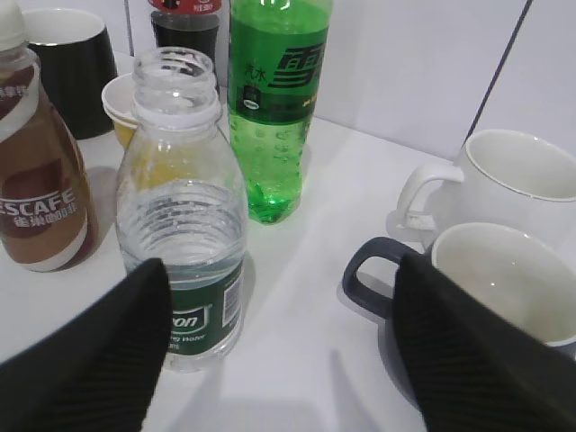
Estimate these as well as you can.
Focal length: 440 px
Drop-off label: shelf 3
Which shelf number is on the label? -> The label says shelf 3.
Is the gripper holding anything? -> No, the gripper doesn't appear to be holding anything.
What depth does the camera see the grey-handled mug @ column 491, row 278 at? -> Around 9.6 inches
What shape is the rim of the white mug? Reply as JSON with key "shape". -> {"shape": "round"}
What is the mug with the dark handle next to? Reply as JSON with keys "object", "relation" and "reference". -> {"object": "mug with the dark handle", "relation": "next to", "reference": "white mug"}
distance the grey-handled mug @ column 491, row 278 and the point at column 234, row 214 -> Around 5.9 inches
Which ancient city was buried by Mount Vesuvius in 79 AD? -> Pompeii was buried when Mount Vesuvius erupted in 79 AD.
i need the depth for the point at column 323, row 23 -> Around 9.9 inches
